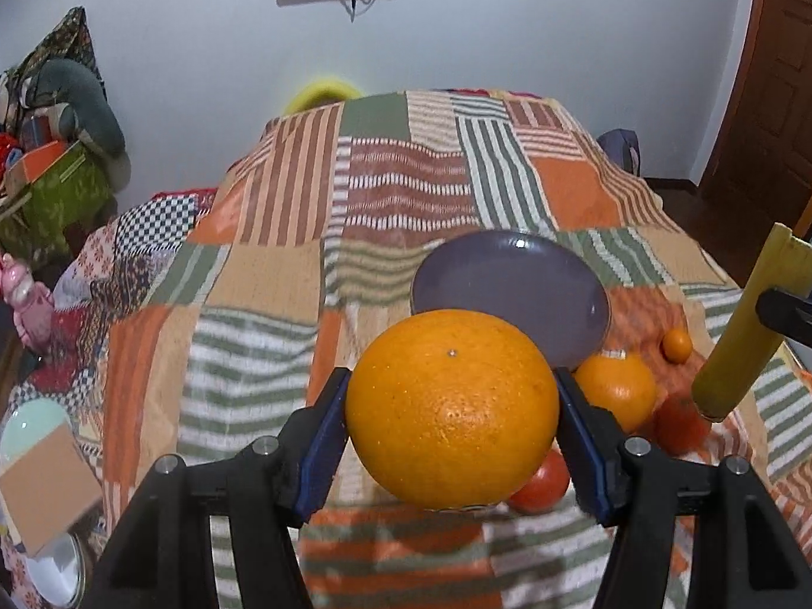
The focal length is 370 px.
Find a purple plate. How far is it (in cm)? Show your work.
Location: (512, 284)
Edges: (428, 256), (609, 326)
Apparent size = sqrt((609 - 428)**2 + (326 - 256)**2) = 194 px
Actual size ~ 19.4 cm
Depth = focal length * actual size / apparent size = 370 * 19.4 / 194 = 37.0 cm
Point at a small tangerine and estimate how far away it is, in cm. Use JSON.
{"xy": [678, 343], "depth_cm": 29.4}
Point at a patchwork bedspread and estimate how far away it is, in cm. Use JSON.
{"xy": [263, 313], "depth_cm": 30.8}
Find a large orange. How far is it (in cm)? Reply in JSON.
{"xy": [451, 409], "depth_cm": 8.3}
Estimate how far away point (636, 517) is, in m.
0.05
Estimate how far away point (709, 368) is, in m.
0.15
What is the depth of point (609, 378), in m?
0.23
